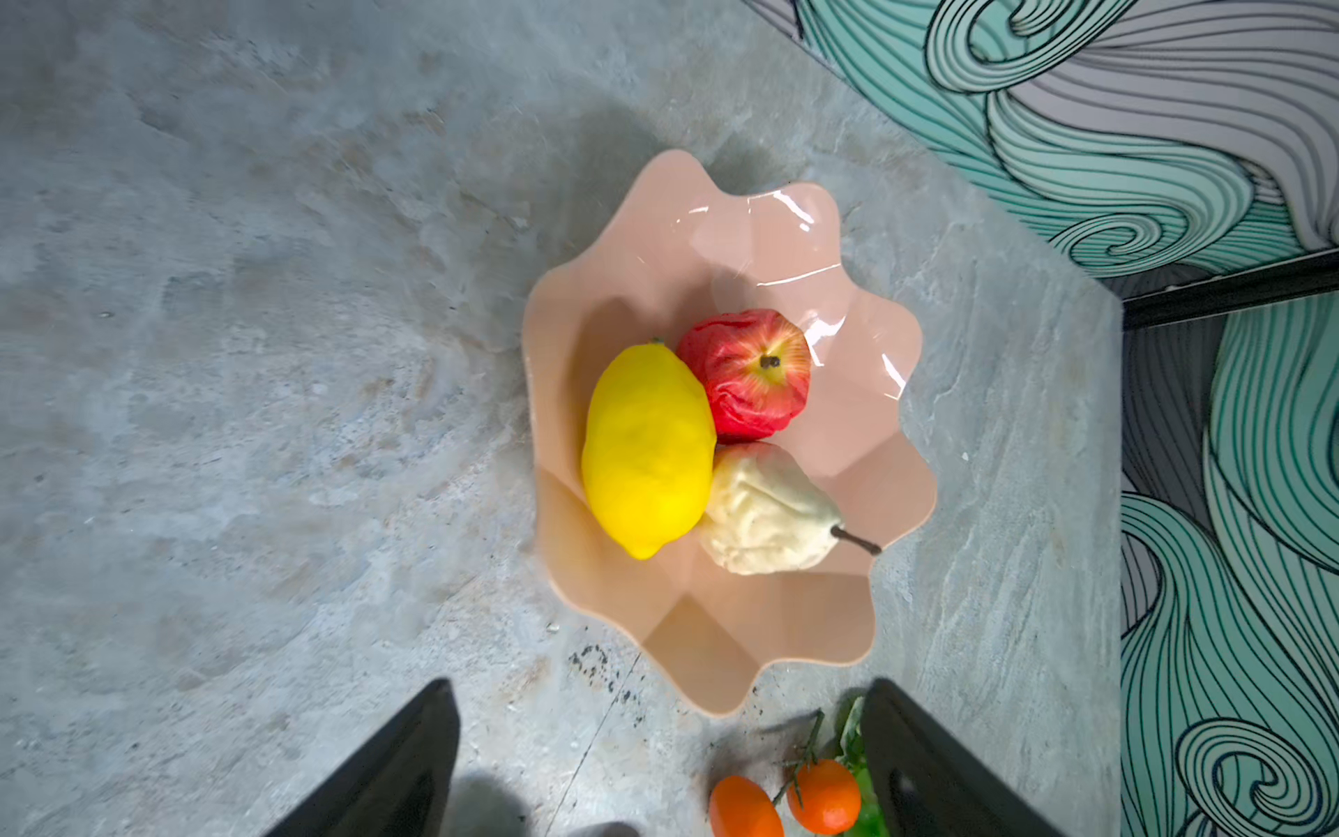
**So how far away from us is the red apple in this picture?**
About 227 mm.

**gripper aperture needed for the lemon?**
About 54 mm.

**How much distance separates the camera from the fruit bowl?**
About 258 mm.

